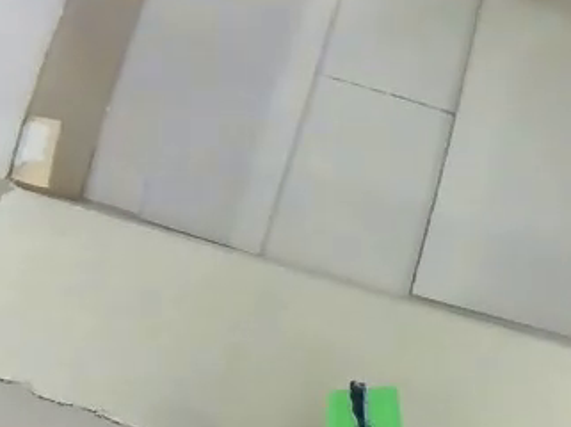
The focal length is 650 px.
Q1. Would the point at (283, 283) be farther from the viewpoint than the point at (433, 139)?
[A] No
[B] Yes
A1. [A] No

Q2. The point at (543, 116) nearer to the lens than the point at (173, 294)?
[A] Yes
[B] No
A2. [B] No

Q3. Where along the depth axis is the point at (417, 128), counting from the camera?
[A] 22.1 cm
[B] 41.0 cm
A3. [B] 41.0 cm

